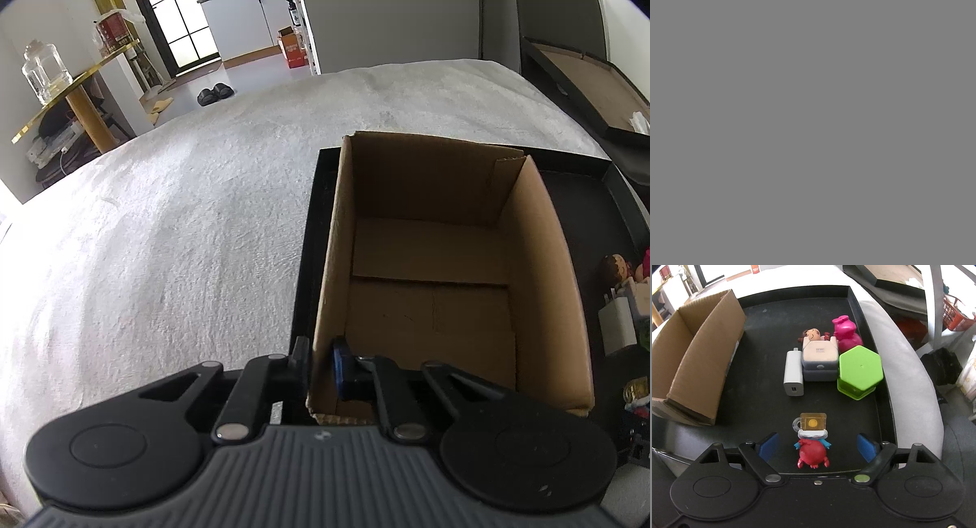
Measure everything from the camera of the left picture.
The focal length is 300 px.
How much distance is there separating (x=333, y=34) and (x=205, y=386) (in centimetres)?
141.1

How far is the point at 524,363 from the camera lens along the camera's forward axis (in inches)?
6.21

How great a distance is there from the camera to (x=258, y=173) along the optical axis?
350mm

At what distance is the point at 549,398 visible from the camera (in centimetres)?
12.0

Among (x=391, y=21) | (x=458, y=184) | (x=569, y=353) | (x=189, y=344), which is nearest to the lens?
(x=569, y=353)

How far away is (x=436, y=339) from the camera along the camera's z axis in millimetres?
184

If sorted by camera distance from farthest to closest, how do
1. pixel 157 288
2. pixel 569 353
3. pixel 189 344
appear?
pixel 157 288, pixel 189 344, pixel 569 353

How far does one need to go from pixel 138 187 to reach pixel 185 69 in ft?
8.64

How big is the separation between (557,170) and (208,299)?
393mm

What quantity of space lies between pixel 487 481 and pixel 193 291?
0.876 ft

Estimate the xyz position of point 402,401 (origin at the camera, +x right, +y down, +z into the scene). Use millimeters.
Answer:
(21, 33, 69)

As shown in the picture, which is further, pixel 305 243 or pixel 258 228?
pixel 258 228

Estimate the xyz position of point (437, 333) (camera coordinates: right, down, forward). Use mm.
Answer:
(77, 42, 187)

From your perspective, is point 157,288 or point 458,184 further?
point 157,288

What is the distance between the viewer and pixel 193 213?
0.33 meters

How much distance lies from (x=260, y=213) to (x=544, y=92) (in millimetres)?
620

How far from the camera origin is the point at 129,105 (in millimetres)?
1166

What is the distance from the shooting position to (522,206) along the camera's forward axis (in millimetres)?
174

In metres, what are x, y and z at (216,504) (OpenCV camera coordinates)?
(-0.018, 0.040, 0.038)

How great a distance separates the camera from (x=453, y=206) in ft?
0.71

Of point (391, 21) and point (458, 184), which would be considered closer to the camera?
point (458, 184)

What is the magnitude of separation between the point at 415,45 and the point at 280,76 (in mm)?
854

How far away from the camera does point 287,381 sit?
3.52 inches
